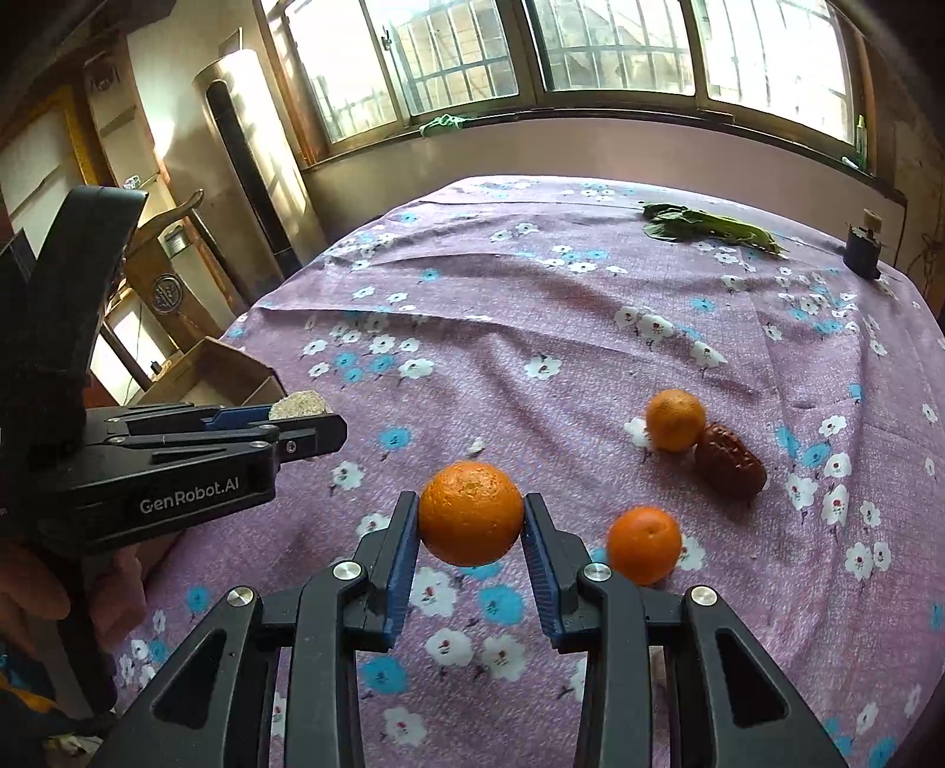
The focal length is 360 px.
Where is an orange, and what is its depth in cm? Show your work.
Position in the image: (471, 513)
Edges: (419, 513), (524, 513)
Apparent span = 524 - 419 = 105 px
Physical span ≈ 3.4 cm
Distance from the camera = focal length * physical span / apparent span = 360 * 3.4 / 105 = 11.7 cm
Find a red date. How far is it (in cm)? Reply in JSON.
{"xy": [730, 459], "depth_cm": 13.9}
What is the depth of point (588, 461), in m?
0.182
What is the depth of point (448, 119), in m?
1.075
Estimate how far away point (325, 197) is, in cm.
170.2
